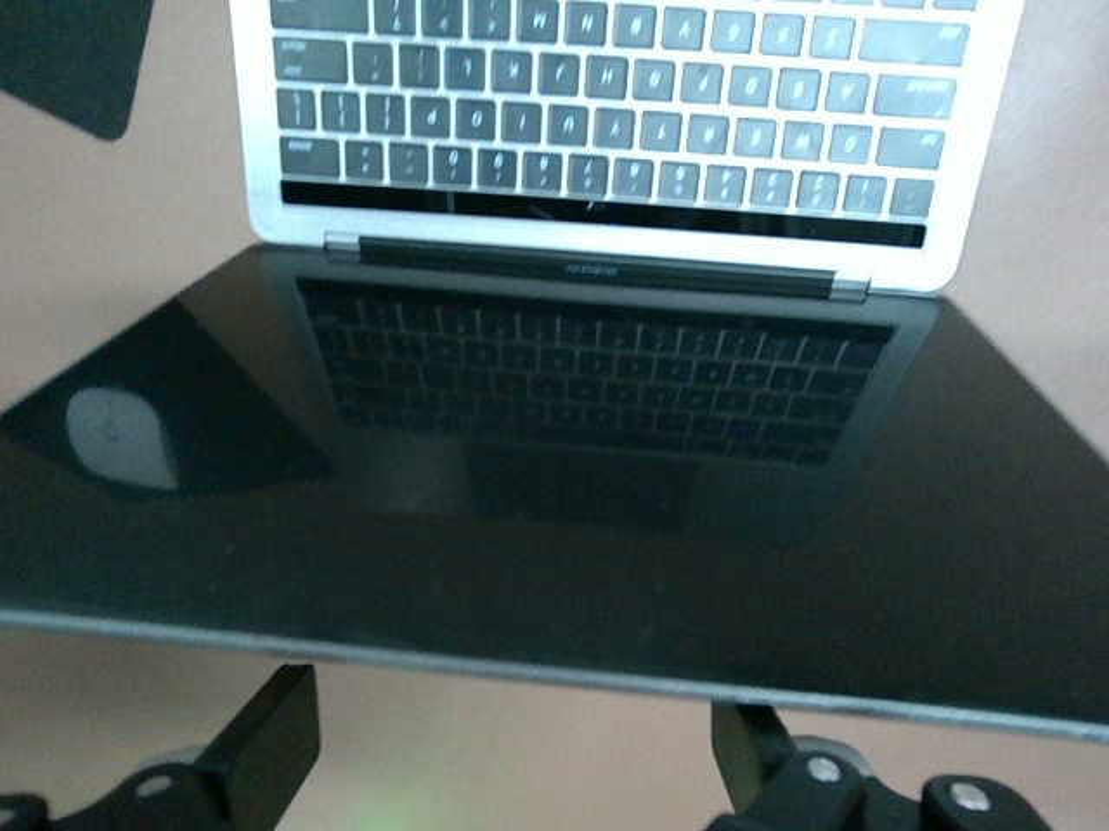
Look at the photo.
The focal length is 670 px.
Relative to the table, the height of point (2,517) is 0.179 meters.
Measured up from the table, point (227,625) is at 0.201 meters.
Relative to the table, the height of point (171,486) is 0.165 meters.
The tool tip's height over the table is 0.165 meters.
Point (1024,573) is 0.169 meters above the table.
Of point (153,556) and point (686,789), point (153,556) is higher.
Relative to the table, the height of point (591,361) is 0.086 meters.
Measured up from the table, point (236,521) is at 0.174 meters.
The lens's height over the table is 0.300 meters.
